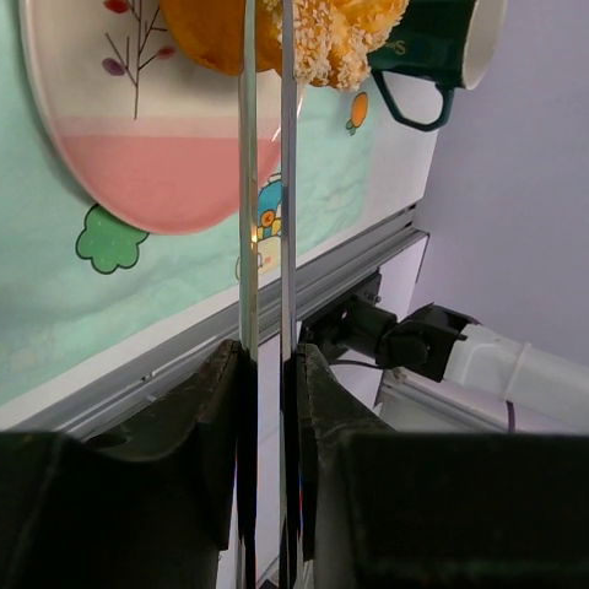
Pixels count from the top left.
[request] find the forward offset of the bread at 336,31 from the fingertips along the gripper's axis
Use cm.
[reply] approximately 16.0 cm
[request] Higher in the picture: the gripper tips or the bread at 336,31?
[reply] the bread at 336,31
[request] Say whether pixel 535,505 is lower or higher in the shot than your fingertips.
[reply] lower
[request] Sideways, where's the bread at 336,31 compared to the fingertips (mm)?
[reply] 27 mm right
